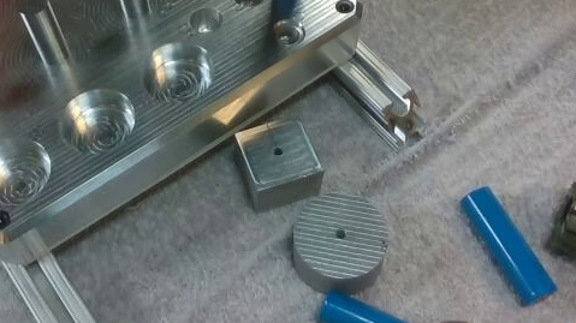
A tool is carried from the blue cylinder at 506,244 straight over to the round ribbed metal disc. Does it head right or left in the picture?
left
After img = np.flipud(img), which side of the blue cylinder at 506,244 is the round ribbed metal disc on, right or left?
left
